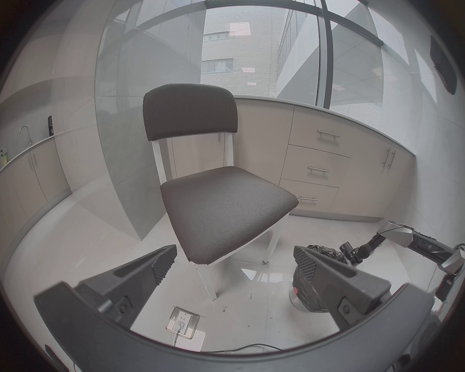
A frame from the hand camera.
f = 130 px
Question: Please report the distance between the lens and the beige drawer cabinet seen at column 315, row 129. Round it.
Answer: Approx. 59 centimetres.

